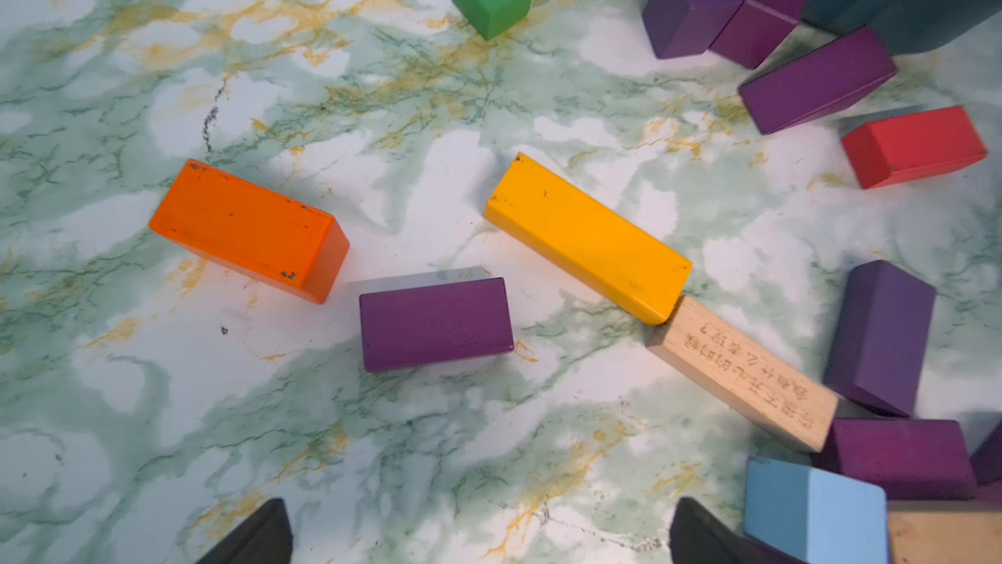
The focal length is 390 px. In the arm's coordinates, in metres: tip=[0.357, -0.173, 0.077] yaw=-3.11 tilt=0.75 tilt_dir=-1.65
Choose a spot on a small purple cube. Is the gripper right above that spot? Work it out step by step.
Small purple cube: pixel (766, 18)
Going straight down, the gripper lands at: (455, 476)
Gap right in the picture: about 0.151 m
Gap up in the picture: about 0.202 m
Picture right, in the arm's axes = (cos(yaw), sin(yaw)) = (cos(-3.11), sin(-3.11)) = (-1.000, -0.032)
Picture up, in the arm's axes = (-sin(yaw), cos(yaw)) = (0.032, -1.000)
Move = gap right * picture right + gap up * picture up = 0.151 * (-1.000, -0.032) + 0.202 * (0.032, -1.000) = (-0.145, -0.207) m
New position = tip + move = (0.357, -0.173) + (-0.145, -0.207) = (0.212, -0.380) m
Length of the move = sqrt((-0.145)^2 + (-0.207)^2) = 0.253 m
Lined up (within 0.02 m)? 0.253 >= 0.02, so no
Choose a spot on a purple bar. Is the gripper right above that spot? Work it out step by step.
Purple bar: pixel (443, 322)
Going straight down, the gripper lands at: (455, 476)
Gap right in the picture: about -0.006 m
Gap up in the picture: about 0.056 m
Picture right, in the arm's axes = (cos(yaw), sin(yaw)) = (cos(-3.11), sin(-3.11)) = (-1.000, -0.032)
Picture up, in the arm's axes = (-sin(yaw), cos(yaw)) = (0.032, -1.000)
Move = gap right * picture right + gap up * picture up = -0.006 * (-1.000, -0.032) + 0.056 * (0.032, -1.000) = (0.008, -0.056) m
New position = tip + move = (0.357, -0.173) + (0.008, -0.056) = (0.365, -0.229) m
Length of the move = sqrt(0.008^2 + (-0.056)^2) = 0.057 m
Lined up (within 0.02 m)? 0.057 >= 0.02, so no
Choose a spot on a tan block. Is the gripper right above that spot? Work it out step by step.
Tan block: pixel (789, 404)
Going straight down, the gripper lands at: (455, 476)
Gap right in the picture: about 0.137 m
Gap up in the picture: about 0.026 m
Picture right, in the arm's axes = (cos(yaw), sin(yaw)) = (cos(-3.11), sin(-3.11)) = (-1.000, -0.032)
Picture up, in the arm's axes = (-sin(yaw), cos(yaw)) = (0.032, -1.000)
Move = gap right * picture right + gap up * picture up = 0.137 * (-1.000, -0.032) + 0.026 * (0.032, -1.000) = (-0.136, -0.030) m
New position = tip + move = (0.357, -0.173) + (-0.136, -0.030) = (0.221, -0.203) m
Length of the move = sqrt((-0.136)^2 + (-0.030)^2) = 0.139 m
Lined up (within 0.02 m)? 0.139 >= 0.02, so no
